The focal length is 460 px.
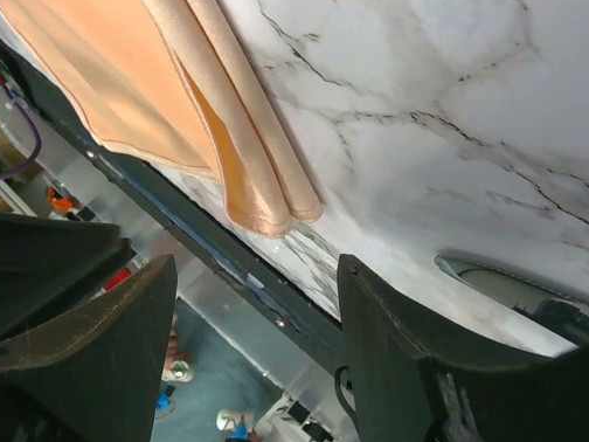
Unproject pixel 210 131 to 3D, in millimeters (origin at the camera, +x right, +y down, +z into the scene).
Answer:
(-30, -32, 161)

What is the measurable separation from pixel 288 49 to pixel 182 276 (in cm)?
54.8

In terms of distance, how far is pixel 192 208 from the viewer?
341mm

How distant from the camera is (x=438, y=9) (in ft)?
0.29

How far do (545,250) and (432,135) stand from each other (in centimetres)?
4.1

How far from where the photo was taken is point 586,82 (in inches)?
3.13

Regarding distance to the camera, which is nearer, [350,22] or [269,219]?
[350,22]

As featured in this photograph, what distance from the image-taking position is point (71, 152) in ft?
1.73

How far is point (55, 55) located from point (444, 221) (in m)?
0.25

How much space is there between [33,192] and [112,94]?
235.6 cm

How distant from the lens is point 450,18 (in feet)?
0.29

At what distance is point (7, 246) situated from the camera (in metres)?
0.18

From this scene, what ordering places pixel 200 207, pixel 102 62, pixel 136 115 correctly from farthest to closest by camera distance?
pixel 200 207 > pixel 136 115 > pixel 102 62

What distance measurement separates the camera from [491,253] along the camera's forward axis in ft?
0.44

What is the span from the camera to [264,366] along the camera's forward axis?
0.74 metres

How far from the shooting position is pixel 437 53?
95 mm

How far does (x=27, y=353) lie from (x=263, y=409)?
1034 mm

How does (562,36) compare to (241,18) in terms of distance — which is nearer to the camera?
(562,36)

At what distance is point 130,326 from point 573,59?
0.327 feet

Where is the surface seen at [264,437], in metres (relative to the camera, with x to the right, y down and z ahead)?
(-0.067, 0.474, 1.015)

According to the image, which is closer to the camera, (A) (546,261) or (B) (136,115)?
(A) (546,261)

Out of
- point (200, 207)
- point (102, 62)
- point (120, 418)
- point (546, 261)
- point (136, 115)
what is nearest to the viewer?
point (120, 418)

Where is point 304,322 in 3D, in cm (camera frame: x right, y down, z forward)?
(0.7, 7.7, 35.7)
